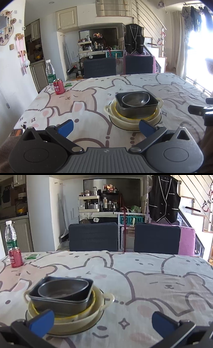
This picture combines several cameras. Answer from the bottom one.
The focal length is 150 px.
Question: Report the depth value at the cream handled bowl at pixel (x=101, y=302).
Answer: about 340 millimeters

Question: Determine the distance from the dark square dish at pixel (x=60, y=303) to the cream handled bowl at pixel (x=101, y=302).
Answer: about 98 millimeters

Question: How far back from the lens is the red can at pixel (x=16, y=259)?
Answer: about 670 millimeters

Question: How far from the camera would you say the steel bowl at pixel (x=62, y=290) is?
Answer: about 369 millimeters

Question: Length of the straight line joining the steel bowl at pixel (x=62, y=290) and the spot at (x=27, y=226)?
Answer: about 2499 millimeters

Question: depth of the spot at (x=28, y=190)
Answer: about 2100 millimeters

Question: Determine whether the spot at (x=174, y=309) is positioned at a distance of less than 200 millimeters from the camera. True or false?
Answer: false

Question: Estimate the camera's range to the dark square dish at pixel (x=60, y=303).
Answer: about 283 millimeters

